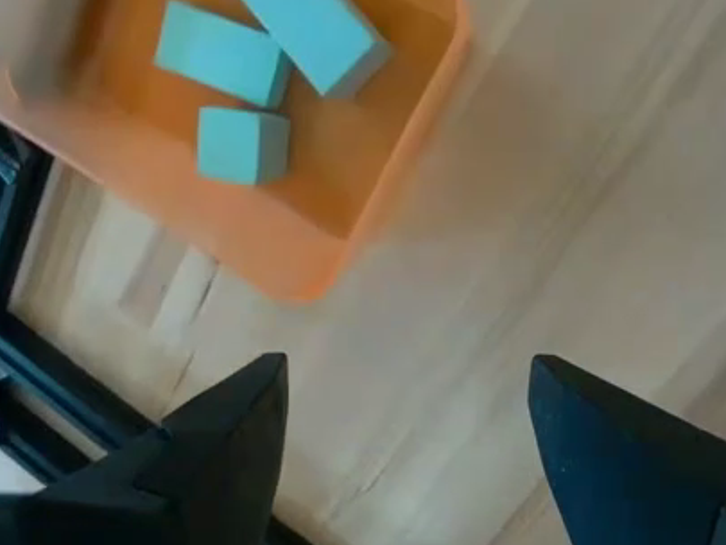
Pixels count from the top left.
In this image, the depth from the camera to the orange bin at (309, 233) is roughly 10.9 inches.
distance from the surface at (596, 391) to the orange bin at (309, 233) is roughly 7.9 inches
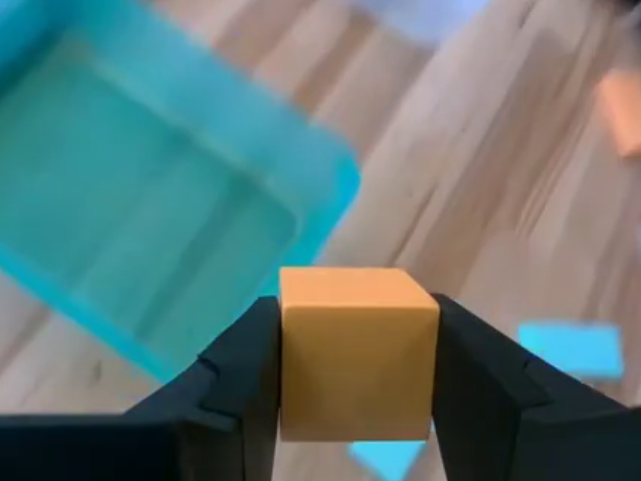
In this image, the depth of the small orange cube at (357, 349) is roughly 3.5 inches.
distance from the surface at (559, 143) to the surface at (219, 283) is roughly 10.2 inches
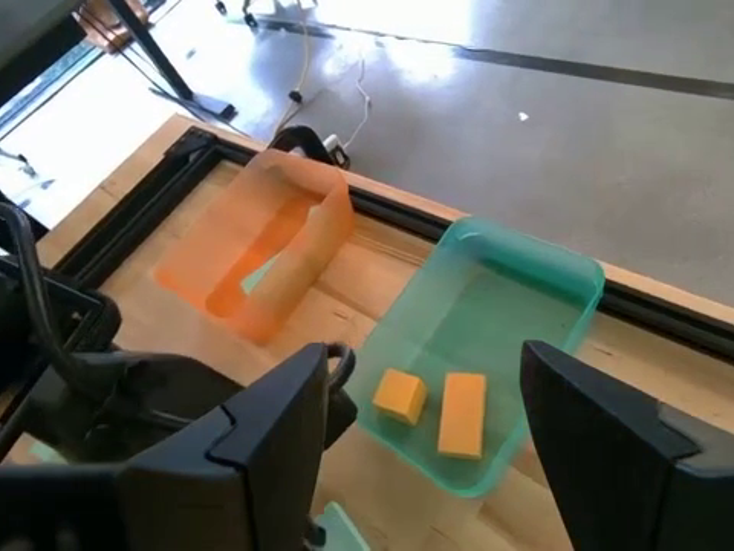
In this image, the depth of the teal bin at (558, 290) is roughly 15.8 inches.
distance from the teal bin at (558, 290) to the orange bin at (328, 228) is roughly 8.9 inches
